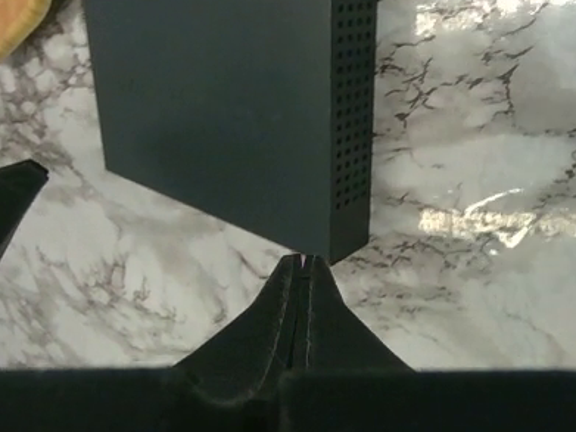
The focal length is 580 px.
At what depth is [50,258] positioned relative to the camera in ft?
1.606

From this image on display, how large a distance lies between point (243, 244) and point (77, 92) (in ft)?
0.519

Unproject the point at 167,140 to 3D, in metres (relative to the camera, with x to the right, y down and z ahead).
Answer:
(-0.055, -0.034, 0.267)

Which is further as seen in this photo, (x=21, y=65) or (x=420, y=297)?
(x=21, y=65)

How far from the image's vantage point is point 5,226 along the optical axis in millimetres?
279

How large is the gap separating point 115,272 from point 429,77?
0.289 m

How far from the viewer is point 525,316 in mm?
195

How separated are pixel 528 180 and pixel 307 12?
90 mm

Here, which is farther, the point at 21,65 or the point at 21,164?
the point at 21,65

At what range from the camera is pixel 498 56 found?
6.78 inches

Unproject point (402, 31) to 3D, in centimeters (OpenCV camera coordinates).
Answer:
(3.9, -6.3, 19.3)

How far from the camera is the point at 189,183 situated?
26.6cm

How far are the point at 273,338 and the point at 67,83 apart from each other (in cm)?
32.8

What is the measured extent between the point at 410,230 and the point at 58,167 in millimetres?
296

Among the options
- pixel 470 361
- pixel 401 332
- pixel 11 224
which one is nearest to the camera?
pixel 470 361

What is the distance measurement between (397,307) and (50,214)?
12.65 inches

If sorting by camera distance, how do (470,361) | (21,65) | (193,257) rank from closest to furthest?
(470,361) → (193,257) → (21,65)

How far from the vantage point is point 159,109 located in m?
0.263

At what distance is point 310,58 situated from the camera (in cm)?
19.2

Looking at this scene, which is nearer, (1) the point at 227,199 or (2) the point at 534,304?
(2) the point at 534,304

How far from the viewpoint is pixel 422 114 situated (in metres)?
0.198

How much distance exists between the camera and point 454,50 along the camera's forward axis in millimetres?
182

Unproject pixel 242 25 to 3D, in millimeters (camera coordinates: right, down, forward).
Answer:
(-16, -69, 210)
